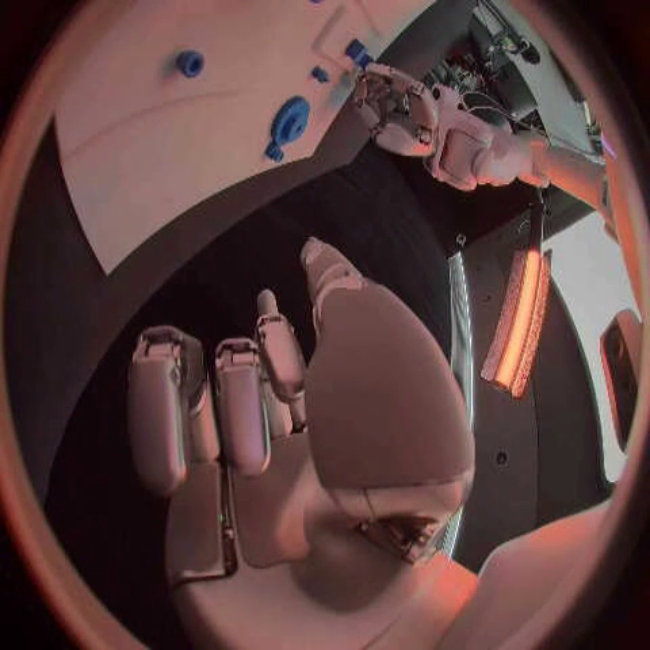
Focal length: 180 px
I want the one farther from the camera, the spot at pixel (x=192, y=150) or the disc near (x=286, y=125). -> the disc near (x=286, y=125)
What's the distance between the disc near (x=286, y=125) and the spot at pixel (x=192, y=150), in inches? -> 4.9 inches
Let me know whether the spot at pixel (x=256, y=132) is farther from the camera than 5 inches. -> yes
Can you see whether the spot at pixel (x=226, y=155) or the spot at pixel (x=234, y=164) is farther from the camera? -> the spot at pixel (x=234, y=164)
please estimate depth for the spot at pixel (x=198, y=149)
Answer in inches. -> 4.6 inches
